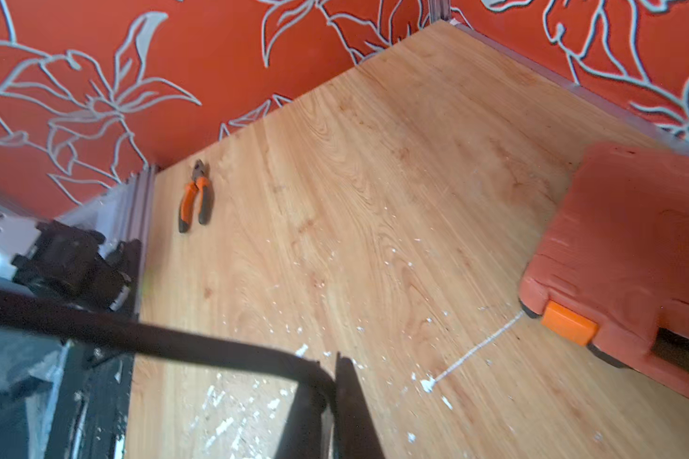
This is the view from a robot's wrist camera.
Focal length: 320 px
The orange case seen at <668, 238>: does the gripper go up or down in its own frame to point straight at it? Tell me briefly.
Move down.
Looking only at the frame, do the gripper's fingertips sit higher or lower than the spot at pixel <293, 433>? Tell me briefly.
The gripper's fingertips are higher in the frame.
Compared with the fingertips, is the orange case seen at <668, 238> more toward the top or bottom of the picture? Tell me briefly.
The orange case seen at <668, 238> is nearer the top of the picture than the fingertips.
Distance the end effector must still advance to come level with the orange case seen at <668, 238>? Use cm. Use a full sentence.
Along where the gripper points, the separation between its tips and the orange case seen at <668, 238> is 16.2 cm.
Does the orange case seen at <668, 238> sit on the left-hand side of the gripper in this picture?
no
